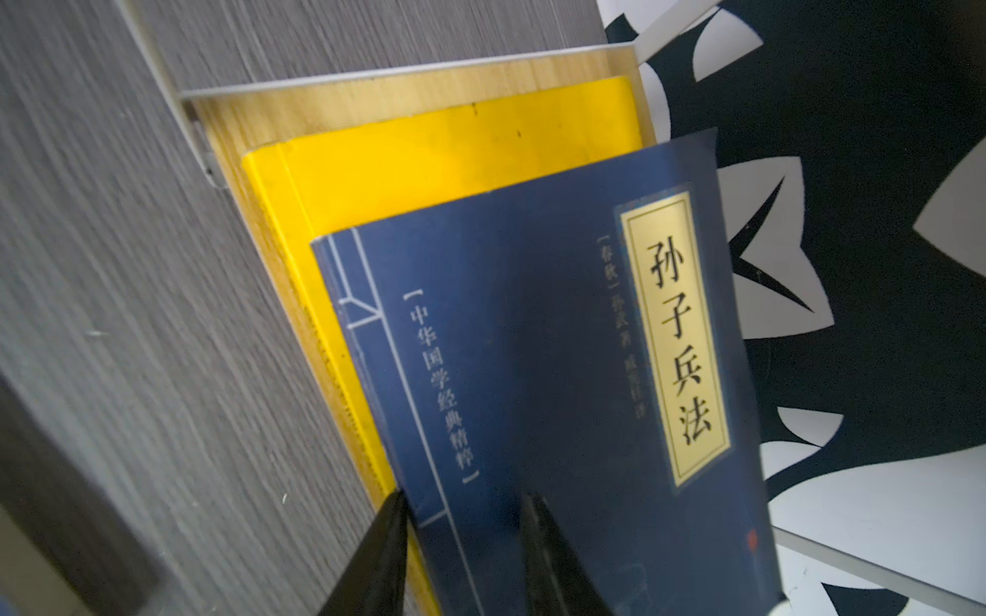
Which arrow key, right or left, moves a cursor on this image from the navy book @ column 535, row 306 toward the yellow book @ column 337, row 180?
Left.
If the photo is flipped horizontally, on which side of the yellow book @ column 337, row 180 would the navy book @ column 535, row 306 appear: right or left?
Left.
